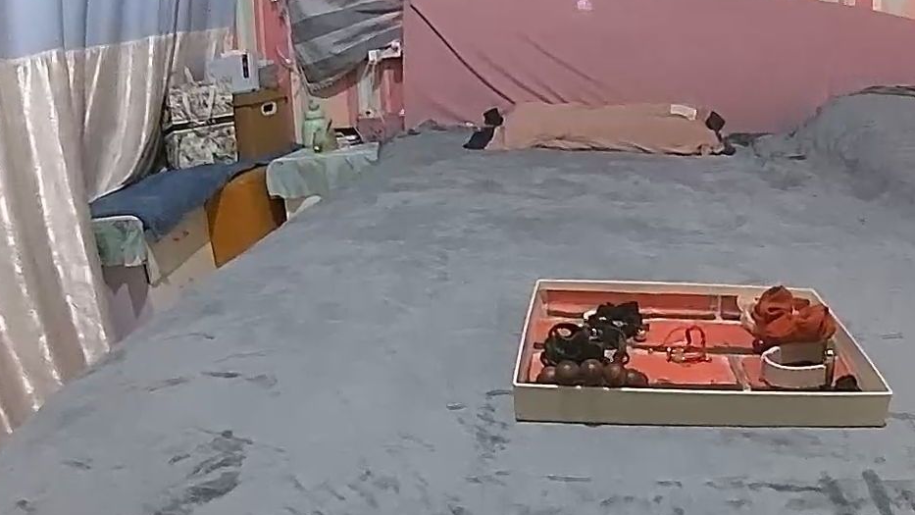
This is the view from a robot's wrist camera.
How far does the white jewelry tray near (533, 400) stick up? Approx. 2.0 centimeters.
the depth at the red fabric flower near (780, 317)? Approx. 56.5 centimeters.
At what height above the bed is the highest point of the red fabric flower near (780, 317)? Approx. 5.7 centimeters.
